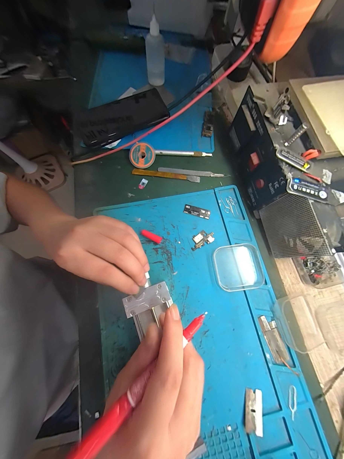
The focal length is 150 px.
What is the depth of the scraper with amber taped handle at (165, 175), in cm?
26.2
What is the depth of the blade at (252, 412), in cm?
17.9
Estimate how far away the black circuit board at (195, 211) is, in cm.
24.4
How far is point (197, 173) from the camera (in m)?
0.26
